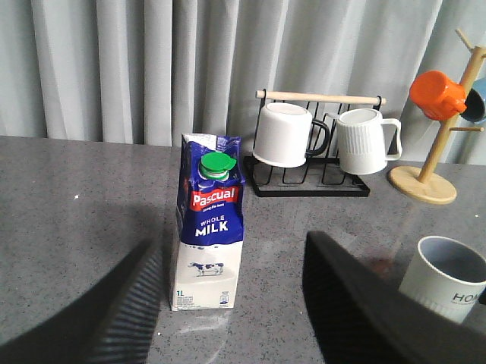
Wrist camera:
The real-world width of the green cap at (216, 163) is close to 3.0 centimeters.
